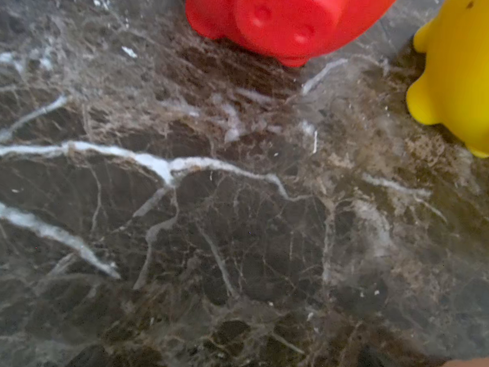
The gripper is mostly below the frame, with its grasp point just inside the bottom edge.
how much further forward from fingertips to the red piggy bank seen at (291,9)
45 mm.
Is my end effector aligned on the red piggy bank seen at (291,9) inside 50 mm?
No.
